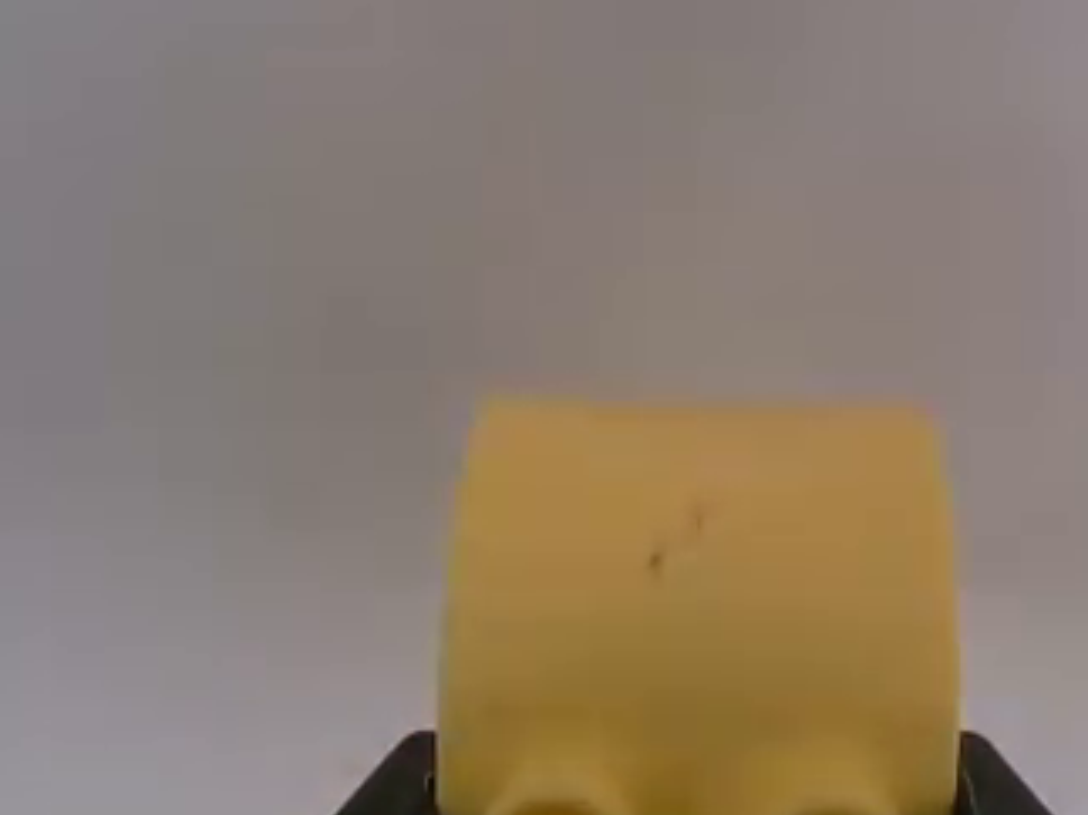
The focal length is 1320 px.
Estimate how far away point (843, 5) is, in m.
0.118
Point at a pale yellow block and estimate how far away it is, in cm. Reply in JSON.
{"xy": [698, 641], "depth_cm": 8.3}
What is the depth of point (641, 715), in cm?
8.2
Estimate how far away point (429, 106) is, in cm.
11.9
